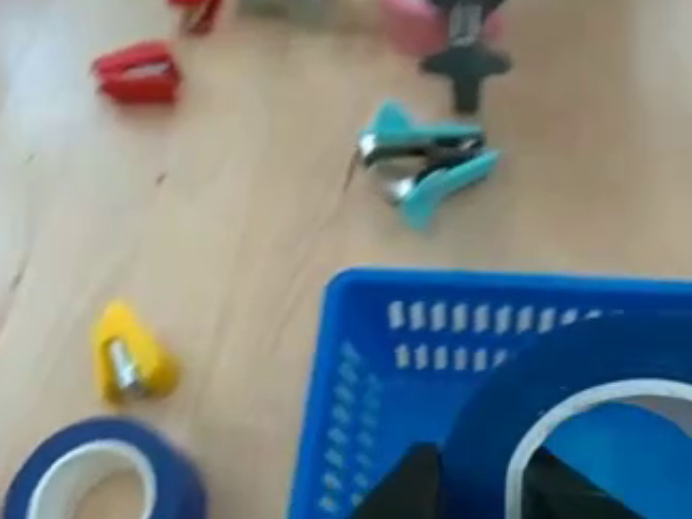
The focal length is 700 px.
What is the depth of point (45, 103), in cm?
34.1
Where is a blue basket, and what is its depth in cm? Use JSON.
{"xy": [421, 327], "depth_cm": 23.2}
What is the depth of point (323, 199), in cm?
30.1
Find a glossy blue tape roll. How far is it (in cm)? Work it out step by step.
Pixel: (99, 447)
Edge pixels: (3, 510), (203, 510)
Apparent size = 203 − 3 = 200 px
Actual size ≈ 6.5 cm
Distance from the camera = focal length × actual size / apparent size = 700 × 6.5 / 200 = 22.8 cm
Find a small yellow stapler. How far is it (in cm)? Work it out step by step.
Pixel: (135, 368)
Edge pixels: (126, 304), (140, 395)
Apparent size = √((140 − 126)² + (395 − 304)²) = 92 px
Actual size ≈ 3.5 cm
Distance from the camera = focal length × actual size / apparent size = 700 × 3.5 / 92 = 26.6 cm
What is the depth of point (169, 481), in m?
0.229
